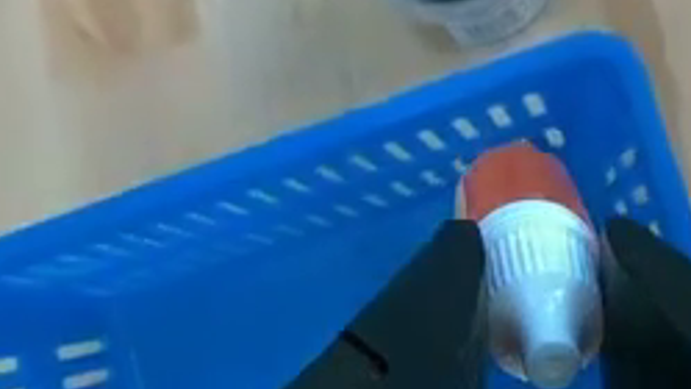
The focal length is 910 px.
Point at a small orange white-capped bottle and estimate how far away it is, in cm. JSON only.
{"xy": [517, 190], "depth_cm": 11.9}
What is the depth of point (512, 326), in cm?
9.6
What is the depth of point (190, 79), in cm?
23.4
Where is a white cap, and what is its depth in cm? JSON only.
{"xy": [542, 248], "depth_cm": 10.2}
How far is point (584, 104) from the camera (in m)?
0.169
